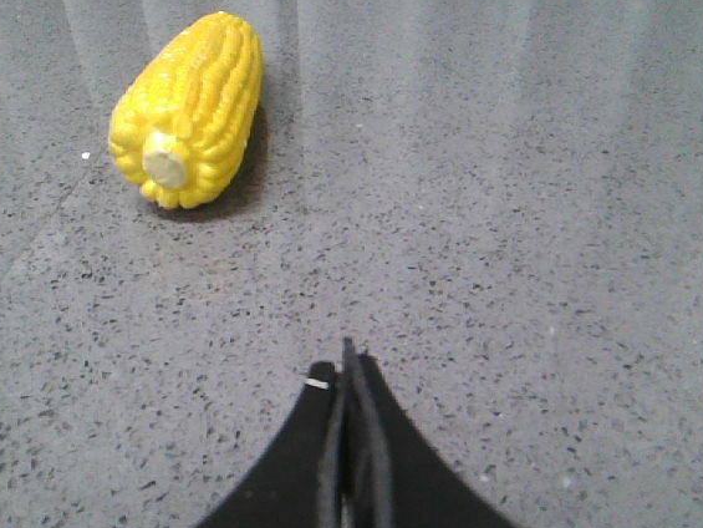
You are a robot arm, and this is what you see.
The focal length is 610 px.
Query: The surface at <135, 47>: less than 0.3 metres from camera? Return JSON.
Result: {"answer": false}
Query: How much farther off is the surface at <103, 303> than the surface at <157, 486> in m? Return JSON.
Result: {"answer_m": 0.051}
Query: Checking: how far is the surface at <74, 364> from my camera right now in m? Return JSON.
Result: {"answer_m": 0.182}
